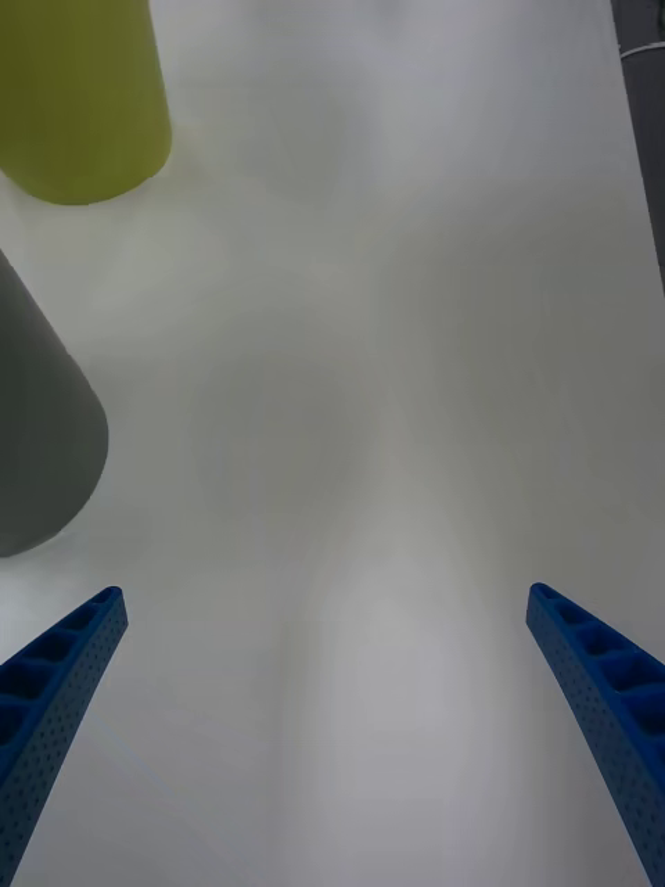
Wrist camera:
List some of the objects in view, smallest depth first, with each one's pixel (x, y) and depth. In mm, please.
- gray cup: [54, 428]; 323 mm
- yellow-green cup: [85, 118]; 410 mm

